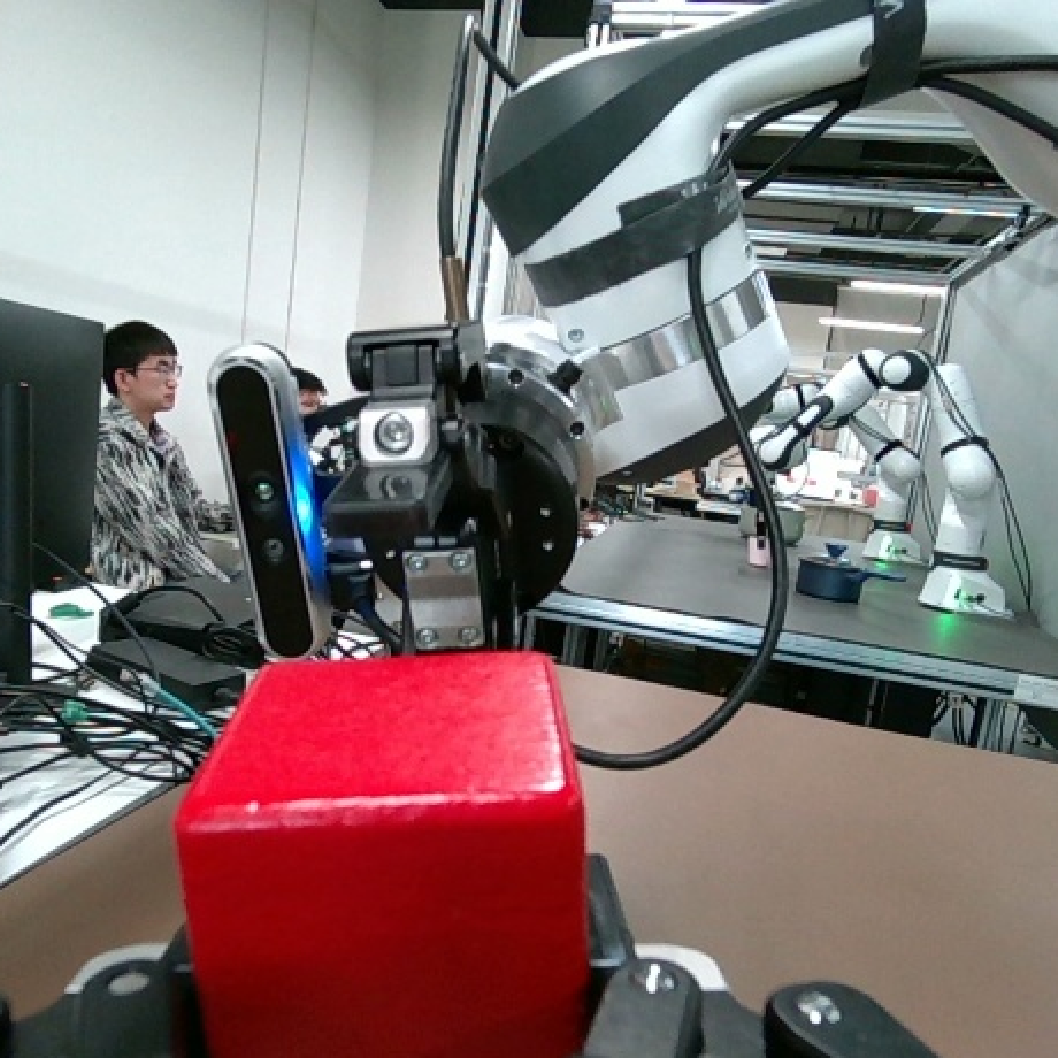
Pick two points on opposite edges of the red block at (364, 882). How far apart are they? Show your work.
Physical size: about 4.9 cm
Opposite edges: (184, 889), (586, 875)
Size in pixels = sqrt((586 - 184)^2 + (889 - 875)^2) = 402 px
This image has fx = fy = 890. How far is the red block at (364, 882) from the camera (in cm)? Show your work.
Distance = focal length * physical size / size in pixels = 890 * 4.9 / 402 = 10.8 cm
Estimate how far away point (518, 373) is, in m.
0.327
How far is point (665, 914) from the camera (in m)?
0.656
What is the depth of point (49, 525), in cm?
102.2
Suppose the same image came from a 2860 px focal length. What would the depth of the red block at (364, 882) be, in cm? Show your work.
Distance = focal length * physical size / size in pixels = 2860 * 4.9 / 402 = 34.9 cm
